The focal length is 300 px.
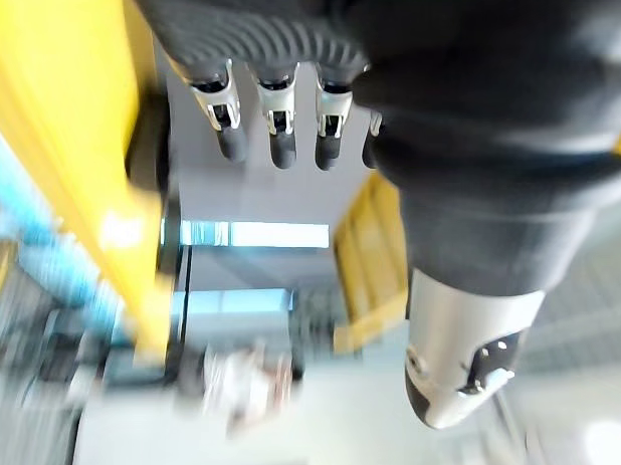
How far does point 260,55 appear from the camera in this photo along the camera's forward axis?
0.309 ft

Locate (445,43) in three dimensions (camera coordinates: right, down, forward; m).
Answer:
(0.025, -0.035, 0.056)

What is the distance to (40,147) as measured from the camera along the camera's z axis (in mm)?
314

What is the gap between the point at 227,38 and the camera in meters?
0.09

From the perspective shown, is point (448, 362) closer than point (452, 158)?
No

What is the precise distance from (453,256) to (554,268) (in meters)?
0.03

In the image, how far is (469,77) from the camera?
55 millimetres

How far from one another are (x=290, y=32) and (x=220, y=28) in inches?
0.75

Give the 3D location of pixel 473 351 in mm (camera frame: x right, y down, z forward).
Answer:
(58, 42, 105)

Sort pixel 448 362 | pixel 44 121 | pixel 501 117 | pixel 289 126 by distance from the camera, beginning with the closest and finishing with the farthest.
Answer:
pixel 501 117, pixel 448 362, pixel 289 126, pixel 44 121

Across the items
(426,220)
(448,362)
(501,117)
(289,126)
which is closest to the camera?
(501,117)

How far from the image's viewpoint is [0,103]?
0.892 ft

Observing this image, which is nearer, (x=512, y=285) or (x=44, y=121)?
(x=512, y=285)

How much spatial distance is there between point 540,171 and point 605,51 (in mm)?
22

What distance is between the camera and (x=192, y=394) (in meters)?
1.50

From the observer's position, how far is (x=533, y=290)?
82 mm

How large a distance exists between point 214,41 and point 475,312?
0.11 metres

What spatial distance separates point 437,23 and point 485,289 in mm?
66

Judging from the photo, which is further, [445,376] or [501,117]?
[445,376]

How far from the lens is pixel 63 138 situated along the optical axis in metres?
0.32

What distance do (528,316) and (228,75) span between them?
0.15 metres

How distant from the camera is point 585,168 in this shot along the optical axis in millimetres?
59

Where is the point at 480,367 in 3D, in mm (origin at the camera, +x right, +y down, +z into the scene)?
(64, 51, 110)
